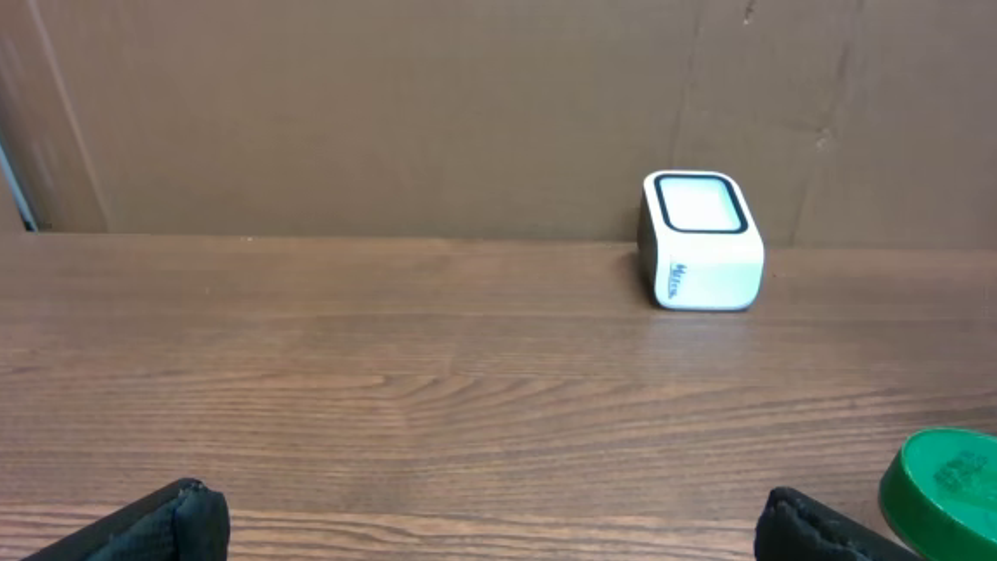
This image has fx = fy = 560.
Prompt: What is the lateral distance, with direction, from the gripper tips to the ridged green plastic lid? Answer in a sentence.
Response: The lateral shift required before the jaws line up with the ridged green plastic lid is 18.2 centimeters to the right.

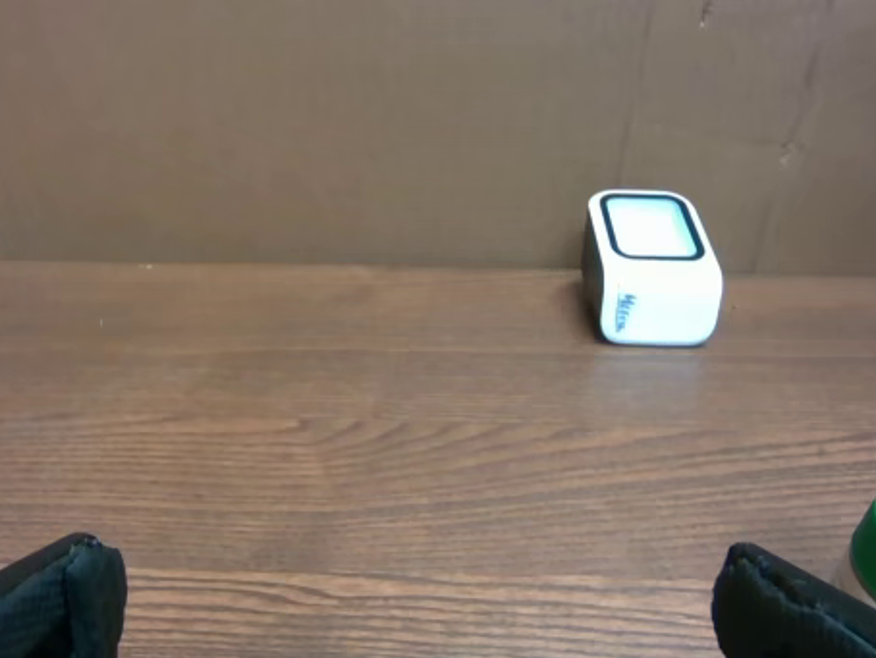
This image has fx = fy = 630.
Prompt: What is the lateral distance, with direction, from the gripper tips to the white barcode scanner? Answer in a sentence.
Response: The lateral shift required before the jaws line up with the white barcode scanner is 18.1 centimeters to the right.

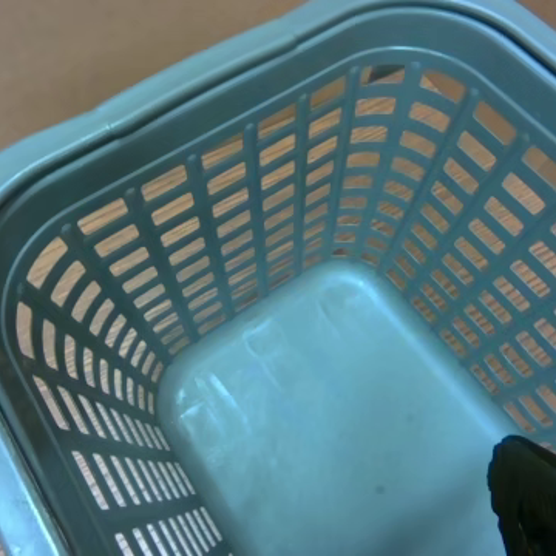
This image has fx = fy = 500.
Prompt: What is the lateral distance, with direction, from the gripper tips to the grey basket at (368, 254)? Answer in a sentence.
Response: The lateral shift required before the jaws line up with the grey basket is 9.8 centimeters to the right.

